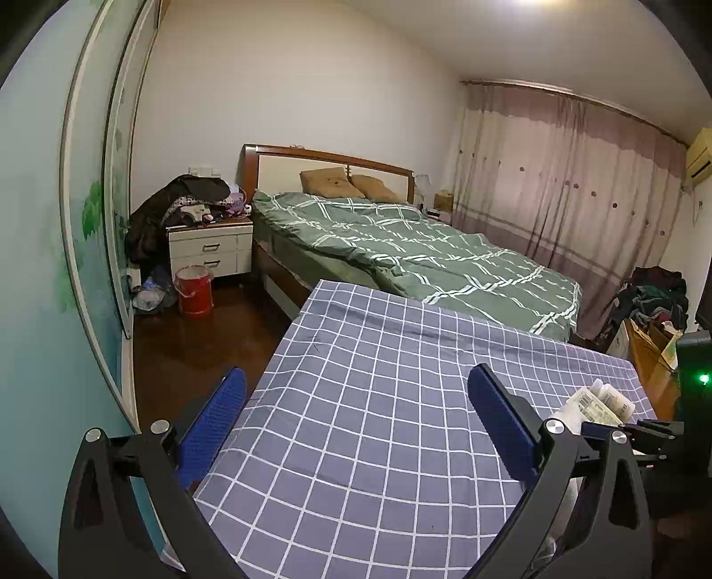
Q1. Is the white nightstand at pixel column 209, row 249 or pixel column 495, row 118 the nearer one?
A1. the white nightstand at pixel column 209, row 249

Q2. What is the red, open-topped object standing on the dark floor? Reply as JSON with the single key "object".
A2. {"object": "bucket"}

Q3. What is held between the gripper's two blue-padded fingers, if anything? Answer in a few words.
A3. Nothing

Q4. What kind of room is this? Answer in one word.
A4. Bedroom

